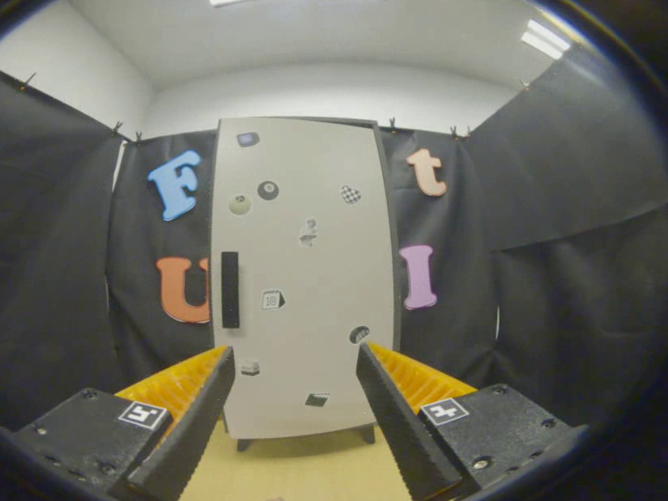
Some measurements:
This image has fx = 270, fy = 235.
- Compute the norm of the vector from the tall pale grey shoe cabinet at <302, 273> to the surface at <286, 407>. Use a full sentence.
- The surface at <286, 407> lies at a distance from the tall pale grey shoe cabinet at <302, 273> of about 25.8 cm.
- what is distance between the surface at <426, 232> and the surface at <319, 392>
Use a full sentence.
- The direct distance between the surface at <426, 232> and the surface at <319, 392> works out to 94.4 cm.
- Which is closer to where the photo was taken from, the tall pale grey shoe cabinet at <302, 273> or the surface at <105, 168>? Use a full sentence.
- Of the surface at <105, 168> and the tall pale grey shoe cabinet at <302, 273>, the one nearer the lens is the tall pale grey shoe cabinet at <302, 273>.
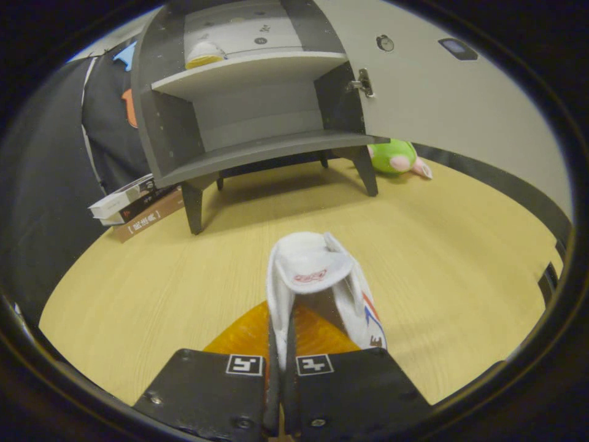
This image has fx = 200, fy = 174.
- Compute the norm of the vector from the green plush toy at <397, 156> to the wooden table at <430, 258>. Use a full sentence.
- The wooden table at <430, 258> lies at a distance from the green plush toy at <397, 156> of about 28.6 cm.
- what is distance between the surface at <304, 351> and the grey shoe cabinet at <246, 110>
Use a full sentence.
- The direct distance between the surface at <304, 351> and the grey shoe cabinet at <246, 110> works out to 54.5 cm.
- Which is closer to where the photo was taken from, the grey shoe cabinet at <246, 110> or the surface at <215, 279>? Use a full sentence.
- Of the surface at <215, 279> and the grey shoe cabinet at <246, 110>, the one nearer the lens is the surface at <215, 279>.
